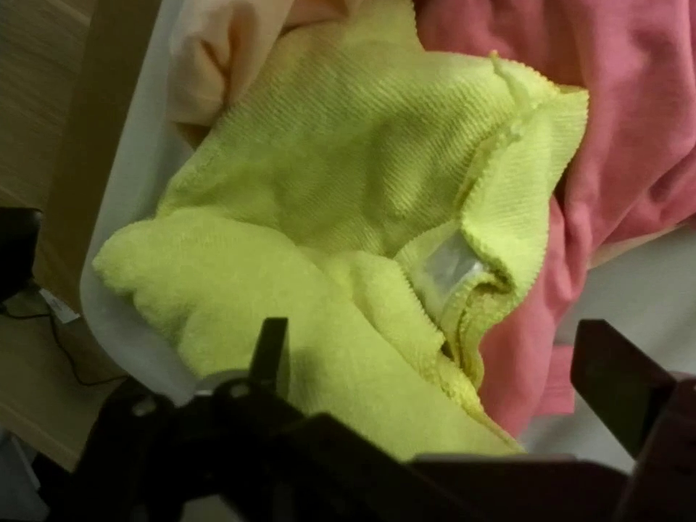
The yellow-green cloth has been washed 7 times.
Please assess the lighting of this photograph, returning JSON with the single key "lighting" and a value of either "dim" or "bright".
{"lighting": "dim"}
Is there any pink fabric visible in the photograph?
Yes, pink fabric is visible.
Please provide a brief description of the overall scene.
A crumpled yellow-green cloth lies on top of pink and peach-coloured fabric in a pale container. Dark gripper parts extend into the view from the bottom edge. A wood-toned surface and a thin dark cable are visible at the left.
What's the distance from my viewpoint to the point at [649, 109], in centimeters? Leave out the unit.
17.6
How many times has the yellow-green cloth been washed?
7 times
